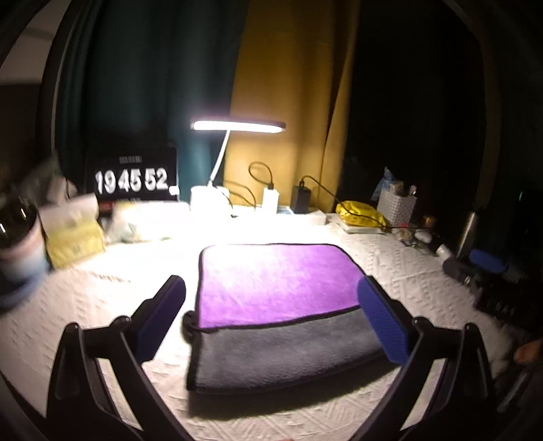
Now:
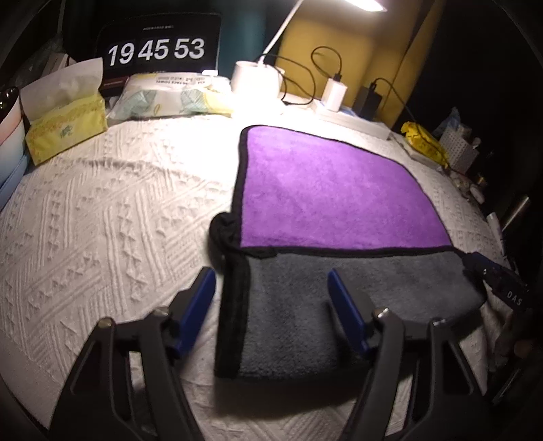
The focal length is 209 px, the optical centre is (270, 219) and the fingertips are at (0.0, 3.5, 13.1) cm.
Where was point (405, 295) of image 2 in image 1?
[313, 345]
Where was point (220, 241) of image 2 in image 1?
[187, 325]
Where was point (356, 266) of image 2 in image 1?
[272, 332]
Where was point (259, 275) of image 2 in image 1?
[208, 341]
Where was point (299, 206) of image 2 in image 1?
[236, 301]
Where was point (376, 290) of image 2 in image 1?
[287, 345]
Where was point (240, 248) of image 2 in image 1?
[197, 328]
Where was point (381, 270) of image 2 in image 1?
[293, 332]
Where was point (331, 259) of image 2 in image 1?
[254, 330]
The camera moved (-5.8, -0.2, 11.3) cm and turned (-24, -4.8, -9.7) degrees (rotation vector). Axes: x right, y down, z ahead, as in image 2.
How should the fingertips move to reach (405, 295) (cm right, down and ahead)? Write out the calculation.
In image 1: (313, 345)
Lens distortion: too large to triangulate
Depth ≈ 13.6 cm
Right of the camera ≈ 11.1 cm
Down from the camera ≈ 6.3 cm
Offset = (right, down, depth) - fingertips = (11.1, 6.3, 13.6) - (0.0, 3.5, 13.1) = (11.1, 2.8, 0.5) cm
Between the fingers? no
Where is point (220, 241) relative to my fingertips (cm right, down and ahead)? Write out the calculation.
In image 1: (187, 325)
Lens distortion: too large to triangulate
Depth ≈ 13.7 cm
Right of the camera = (x - centre x) × depth / focal length = (220 - 270) × 13.7 / 209 = -3.3 cm
Down from the camera = (y - centre y) × depth / focal length = (241 - 219) × 13.7 / 209 = 1.4 cm
Offset = (right, down, depth) - fingertips = (-3.3, 1.4, 13.7) - (0.0, 3.5, 13.1) = (-3.3, -2.1, 0.6) cm
Between the fingers? maybe
